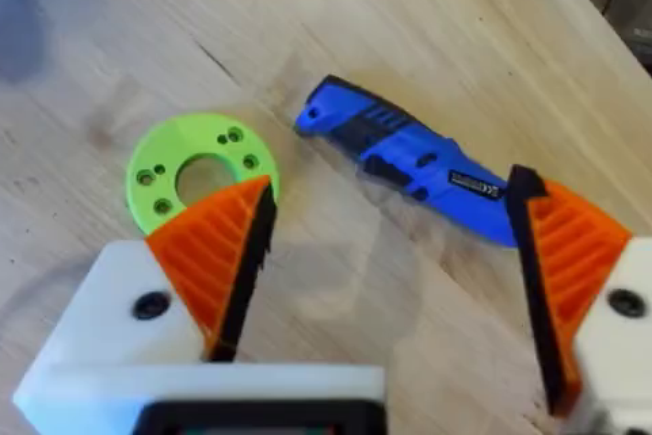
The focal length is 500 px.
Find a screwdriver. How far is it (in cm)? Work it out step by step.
Pixel: (405, 164)
Opposite edges: (399, 192), (435, 133)
Apparent size = √((435 − 399)² + (192 − 133)²) = 69 px
True size ≈ 4.8 cm
Depth = focal length × true size ÷ apparent size = 500 × 4.8 ÷ 69 = 34.8 cm
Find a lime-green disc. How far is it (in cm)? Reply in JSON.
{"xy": [202, 171], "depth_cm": 30.9}
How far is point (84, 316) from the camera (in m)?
0.110
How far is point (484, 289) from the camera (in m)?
0.395
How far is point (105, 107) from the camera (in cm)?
29.7
